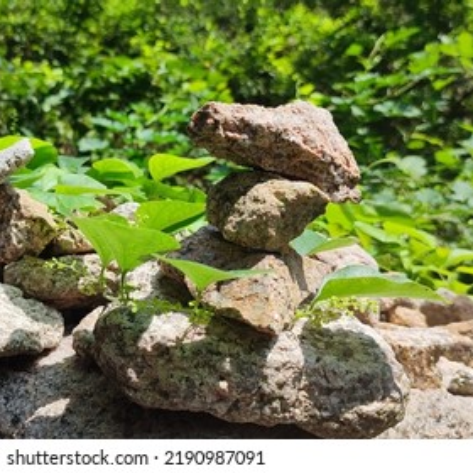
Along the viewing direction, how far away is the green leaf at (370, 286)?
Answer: 128.3 centimetres
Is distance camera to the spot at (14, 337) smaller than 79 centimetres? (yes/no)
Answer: No
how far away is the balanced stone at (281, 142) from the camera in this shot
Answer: 130.7 centimetres
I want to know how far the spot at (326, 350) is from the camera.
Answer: 130.5 centimetres
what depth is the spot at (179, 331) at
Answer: 127.2 centimetres
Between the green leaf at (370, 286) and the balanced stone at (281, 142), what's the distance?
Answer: 17.3 centimetres
